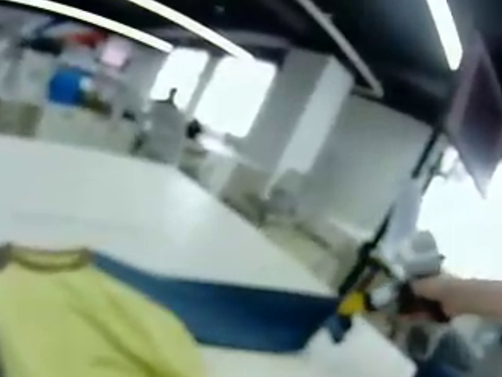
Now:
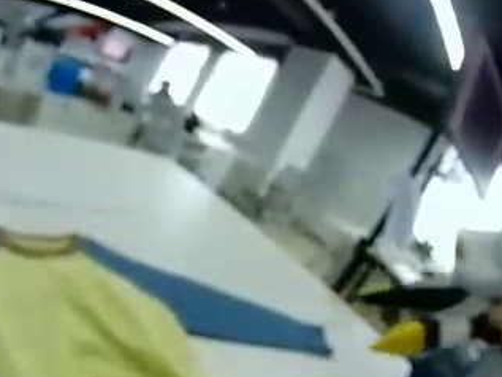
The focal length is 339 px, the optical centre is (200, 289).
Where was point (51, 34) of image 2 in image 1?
[49, 43]
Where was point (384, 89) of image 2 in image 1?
[383, 90]
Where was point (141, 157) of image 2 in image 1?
[146, 167]
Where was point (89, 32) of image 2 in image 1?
[87, 40]
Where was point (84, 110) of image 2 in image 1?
[86, 119]
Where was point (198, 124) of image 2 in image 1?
[200, 130]
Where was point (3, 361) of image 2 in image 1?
[22, 376]
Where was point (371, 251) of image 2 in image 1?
[374, 254]
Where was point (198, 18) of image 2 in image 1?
[196, 23]
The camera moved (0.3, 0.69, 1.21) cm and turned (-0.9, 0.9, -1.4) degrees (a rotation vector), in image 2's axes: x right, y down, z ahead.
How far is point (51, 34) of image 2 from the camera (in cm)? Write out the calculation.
In image 1: (49, 43)
Lens distortion: too large to triangulate
Depth ≈ 401.9 cm
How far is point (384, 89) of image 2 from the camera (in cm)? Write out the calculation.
In image 1: (383, 90)
Lens distortion: too large to triangulate
Depth ≈ 378.8 cm
